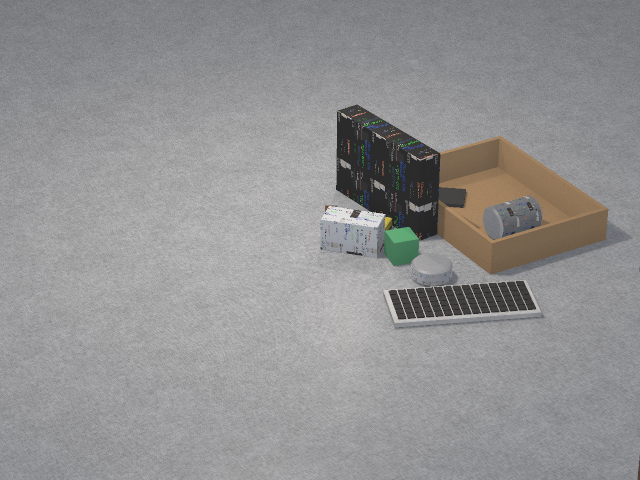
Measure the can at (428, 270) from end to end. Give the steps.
Actual span ≈ 8.2 cm
Edge pixels: (411, 270), (451, 270)
Span in pixels = 451 − 411 = 40 px
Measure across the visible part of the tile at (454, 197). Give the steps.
Actual span ≈ 5.5 cm
Edge pixels: (439, 196), (464, 198)
Span in pixels = √((464 − 439)² + (198 − 196)²) = 25 px
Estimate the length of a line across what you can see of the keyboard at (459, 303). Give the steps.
Actual span ≈ 29.9 cm
Edge pixels: (388, 309), (534, 298)
Span in pixels = √((534 − 388)² + (309 − 298)²) = 146 px
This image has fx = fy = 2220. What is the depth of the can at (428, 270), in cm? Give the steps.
Distance from the camera = focal length × actual span ÷ span in pixels = 2220 × 8.2 ÷ 40 = 455.1 cm
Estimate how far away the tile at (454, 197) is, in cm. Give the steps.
Distance from the camera = focal length × actual span ÷ span in pixels = 2220 × 5.5 ÷ 25 = 488.4 cm
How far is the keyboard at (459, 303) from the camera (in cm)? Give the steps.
Distance from the camera = focal length × actual span ÷ span in pixels = 2220 × 29.9 ÷ 146 = 454.6 cm
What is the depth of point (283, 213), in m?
4.84
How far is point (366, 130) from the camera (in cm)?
476.7
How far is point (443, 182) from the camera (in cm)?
496.3
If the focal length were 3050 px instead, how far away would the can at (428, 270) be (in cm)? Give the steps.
Distance from the camera = focal length × actual span ÷ span in pixels = 3050 × 8.2 ÷ 40 = 625.2 cm
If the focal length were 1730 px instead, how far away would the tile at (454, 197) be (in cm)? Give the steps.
Distance from the camera = focal length × actual span ÷ span in pixels = 1730 × 5.5 ÷ 25 = 380.6 cm
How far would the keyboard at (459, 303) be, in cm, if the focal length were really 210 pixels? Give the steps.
Distance from the camera = focal length × actual span ÷ span in pixels = 210 × 29.9 ÷ 146 = 43.0 cm
